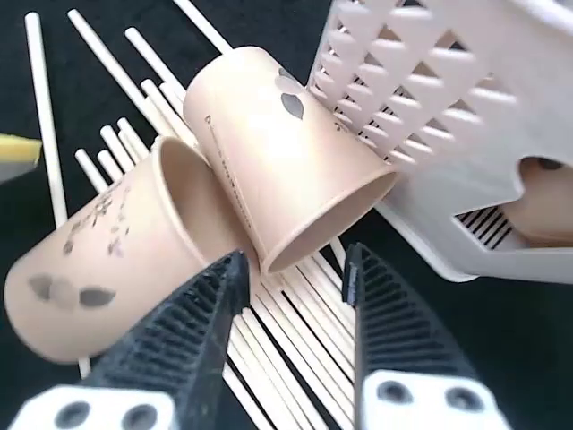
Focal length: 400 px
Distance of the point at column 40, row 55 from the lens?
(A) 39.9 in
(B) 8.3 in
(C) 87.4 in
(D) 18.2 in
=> B
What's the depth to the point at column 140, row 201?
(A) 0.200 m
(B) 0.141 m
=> B
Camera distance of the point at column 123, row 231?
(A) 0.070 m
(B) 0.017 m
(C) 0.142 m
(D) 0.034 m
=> C
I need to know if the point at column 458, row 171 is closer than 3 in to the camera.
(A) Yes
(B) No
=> B
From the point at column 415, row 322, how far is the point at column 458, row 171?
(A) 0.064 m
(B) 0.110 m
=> A
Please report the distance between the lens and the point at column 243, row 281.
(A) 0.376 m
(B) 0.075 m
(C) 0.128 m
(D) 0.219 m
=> C
